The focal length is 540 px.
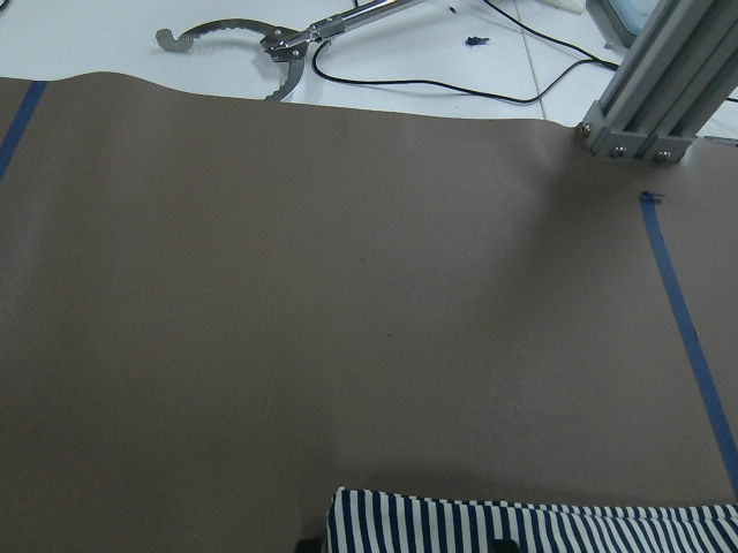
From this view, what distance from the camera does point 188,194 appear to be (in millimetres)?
314

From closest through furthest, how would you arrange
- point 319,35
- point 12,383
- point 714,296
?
1. point 12,383
2. point 714,296
3. point 319,35

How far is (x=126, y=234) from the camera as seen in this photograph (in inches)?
11.60

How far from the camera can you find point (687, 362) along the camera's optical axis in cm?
29.6

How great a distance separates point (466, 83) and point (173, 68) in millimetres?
297

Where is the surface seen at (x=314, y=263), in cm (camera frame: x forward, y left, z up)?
(30.0, 3.1, 0.9)

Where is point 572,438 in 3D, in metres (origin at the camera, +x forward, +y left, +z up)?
(0.265, -0.100, -0.079)

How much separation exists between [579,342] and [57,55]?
20.88 inches

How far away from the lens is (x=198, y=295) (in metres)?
0.28

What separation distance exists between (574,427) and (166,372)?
0.663 ft

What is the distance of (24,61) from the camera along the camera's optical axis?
503 mm

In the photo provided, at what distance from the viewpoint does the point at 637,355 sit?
0.965 ft

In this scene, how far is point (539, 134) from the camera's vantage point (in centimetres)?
37.8

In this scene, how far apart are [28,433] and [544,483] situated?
0.23m

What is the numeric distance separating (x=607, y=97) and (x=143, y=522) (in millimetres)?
360

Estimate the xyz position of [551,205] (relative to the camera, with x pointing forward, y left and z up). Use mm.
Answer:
(344, -117, 48)

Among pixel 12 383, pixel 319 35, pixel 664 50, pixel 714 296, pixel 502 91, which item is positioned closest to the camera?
pixel 12 383

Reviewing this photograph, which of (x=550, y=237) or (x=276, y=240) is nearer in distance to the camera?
(x=276, y=240)

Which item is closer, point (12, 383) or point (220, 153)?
point (12, 383)

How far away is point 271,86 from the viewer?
1.713 feet

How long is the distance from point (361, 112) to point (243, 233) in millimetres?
127

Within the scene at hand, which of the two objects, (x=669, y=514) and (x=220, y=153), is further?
(x=220, y=153)

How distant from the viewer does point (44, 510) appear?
220 millimetres
